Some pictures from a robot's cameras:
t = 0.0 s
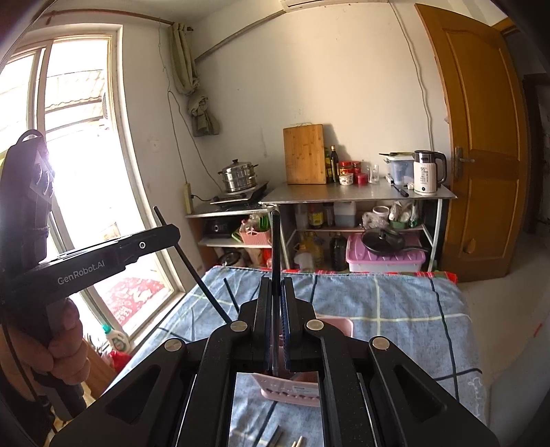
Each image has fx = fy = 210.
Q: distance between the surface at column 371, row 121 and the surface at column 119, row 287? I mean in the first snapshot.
2.99 m
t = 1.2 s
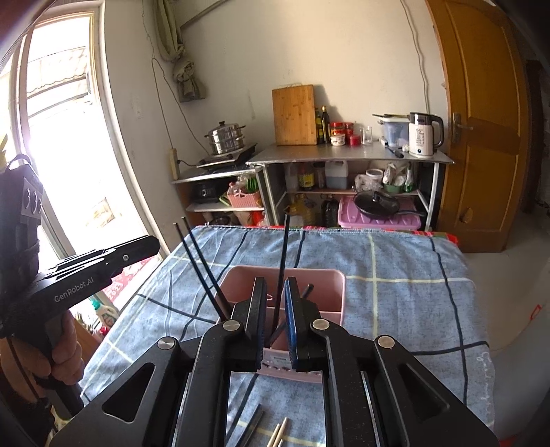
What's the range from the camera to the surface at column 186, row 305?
0.41 m
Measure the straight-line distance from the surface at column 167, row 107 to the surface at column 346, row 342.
1.74 m
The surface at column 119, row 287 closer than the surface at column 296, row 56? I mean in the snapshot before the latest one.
no
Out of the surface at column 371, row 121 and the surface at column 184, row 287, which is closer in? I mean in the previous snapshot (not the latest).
the surface at column 371, row 121
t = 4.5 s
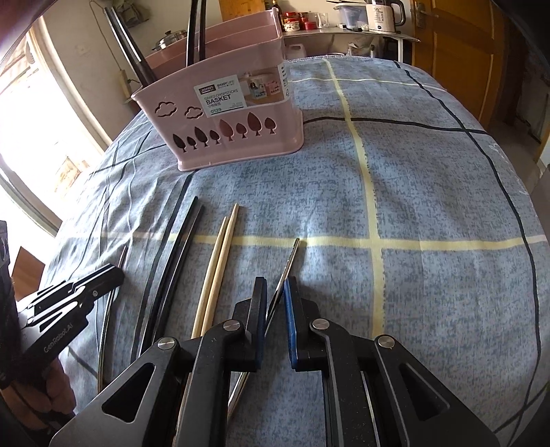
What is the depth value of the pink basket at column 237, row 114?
0.16 m
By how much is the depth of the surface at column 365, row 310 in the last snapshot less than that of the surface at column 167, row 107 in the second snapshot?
1.14 m
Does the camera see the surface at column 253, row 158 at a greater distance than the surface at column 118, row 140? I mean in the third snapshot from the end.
yes
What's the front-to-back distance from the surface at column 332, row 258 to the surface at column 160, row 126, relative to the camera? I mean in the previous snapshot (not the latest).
0.79 m
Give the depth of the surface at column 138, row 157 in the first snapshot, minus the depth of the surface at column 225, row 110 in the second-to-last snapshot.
-0.35 m
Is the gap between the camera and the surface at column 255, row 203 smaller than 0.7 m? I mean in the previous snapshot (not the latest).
no
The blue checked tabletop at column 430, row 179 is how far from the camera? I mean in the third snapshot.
0.14 m
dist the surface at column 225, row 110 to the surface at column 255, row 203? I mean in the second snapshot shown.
0.86 m
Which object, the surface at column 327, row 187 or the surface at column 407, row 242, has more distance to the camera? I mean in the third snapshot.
the surface at column 327, row 187
